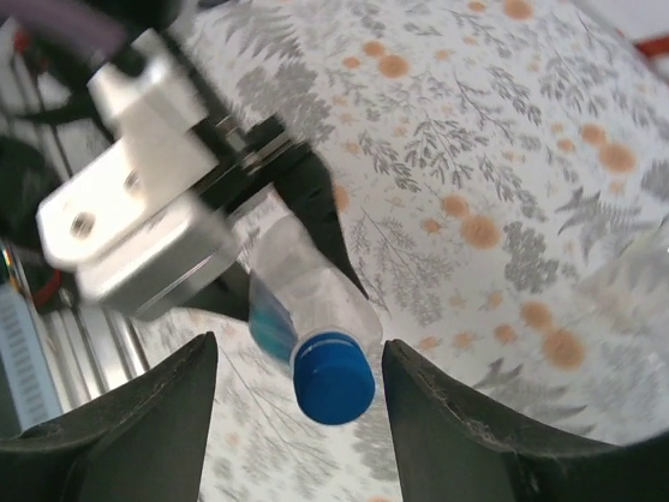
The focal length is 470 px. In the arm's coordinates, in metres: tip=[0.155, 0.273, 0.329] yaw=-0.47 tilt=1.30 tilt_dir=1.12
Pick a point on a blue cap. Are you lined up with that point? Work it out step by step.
Blue cap: at (333, 377)
Where the gripper would land, going straight down: (305, 369)
Gap right in the picture ≈ 0.009 m
Gap up in the picture ≈ -0.003 m
Picture right, in the arm's axes = (cos(yaw), sin(yaw)) = (cos(-0.47), sin(-0.47)) = (0.892, -0.453)
Picture up, in the arm's axes = (-sin(yaw), cos(yaw)) = (0.453, 0.892)
Move = gap right × picture right + gap up × picture up = 0.009 × (0.892, -0.453) + (-0.003) × (0.453, 0.892) = (0.007, -0.007) m
Target = tip + move = (0.155, 0.273) + (0.007, -0.007) = (0.162, 0.266) m
Distance to move = √(0.007² + (-0.007)²) = 0.010 m
Lined up (within 0.02 m)? 0.010 < 0.02, so yes
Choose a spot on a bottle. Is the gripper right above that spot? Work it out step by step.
Bottle: at (311, 321)
Where the gripper would land, going straight down: (305, 369)
Gap right in the picture ≈ 0.001 m
Gap up in the picture ≈ 0.025 m
Picture right, in the arm's axes = (cos(yaw), sin(yaw)) = (cos(-0.47), sin(-0.47)) = (0.892, -0.453)
Picture up, in the arm's axes = (-sin(yaw), cos(yaw)) = (0.453, 0.892)
Move = gap right × picture right + gap up × picture up = 0.001 × (0.892, -0.453) + 0.025 × (0.453, 0.892) = (0.012, 0.022) m
Target = tip + move = (0.155, 0.273) + (0.012, 0.022) = (0.167, 0.295) m
Distance to move = √(0.012² + 0.022²) = 0.025 m
Lined up (within 0.02 m)? 0.025 ≥ 0.02, so no
